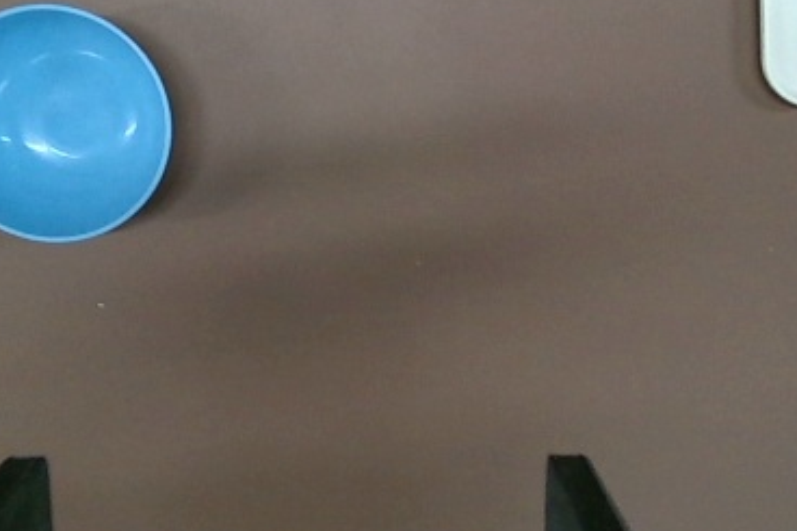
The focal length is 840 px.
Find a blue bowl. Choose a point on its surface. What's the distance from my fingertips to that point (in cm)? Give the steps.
Where the fingertips would meet: pixel (300, 474), depth ≈ 16.4 cm
Blue bowl: pixel (50, 122), depth ≈ 51.1 cm
Forward = object depth - fingertip depth = 51.1 - 16.4 = 34.7 cm
Right of the fingertips ≈ -17.4 cm
Down from the fingertips ≈ -8.3 cm
Distance = sqrt(forward^2 + right^2 + down^2) = sqrt(34.7^2 + (-17.4)^2 + (-8.3)^2) = 39.7 cm
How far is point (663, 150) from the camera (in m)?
0.54
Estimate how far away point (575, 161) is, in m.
0.54
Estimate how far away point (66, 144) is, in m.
0.51
